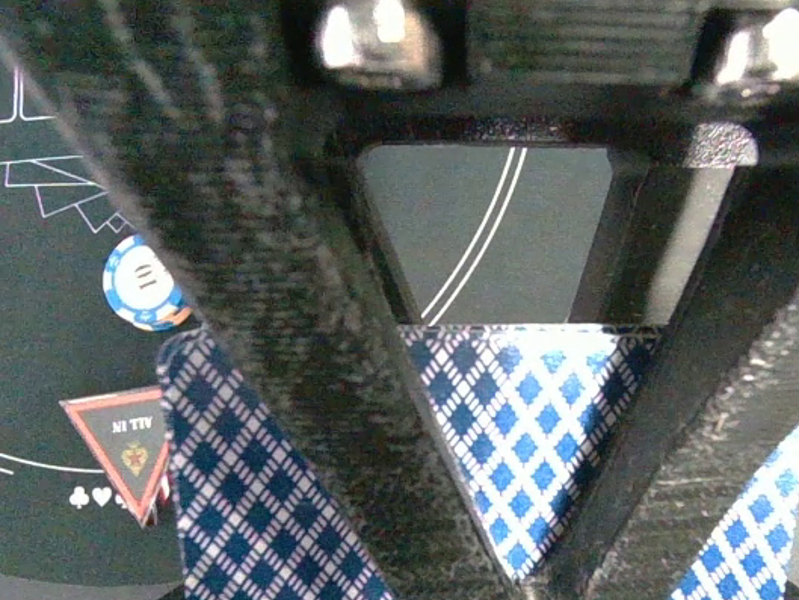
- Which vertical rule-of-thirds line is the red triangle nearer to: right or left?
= left
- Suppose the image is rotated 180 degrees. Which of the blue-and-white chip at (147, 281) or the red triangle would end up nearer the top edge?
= the red triangle
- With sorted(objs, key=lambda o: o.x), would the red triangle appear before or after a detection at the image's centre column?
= before
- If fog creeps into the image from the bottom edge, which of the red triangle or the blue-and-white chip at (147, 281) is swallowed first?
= the red triangle
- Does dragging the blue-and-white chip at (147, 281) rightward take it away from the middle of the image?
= no
